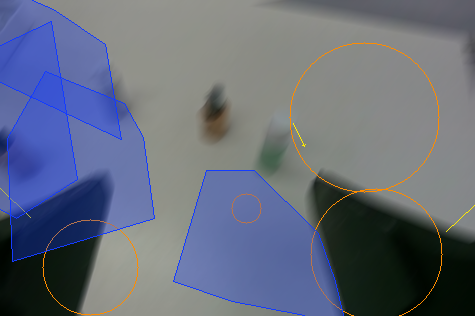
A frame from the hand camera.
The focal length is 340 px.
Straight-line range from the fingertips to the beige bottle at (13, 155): 36.7 cm.
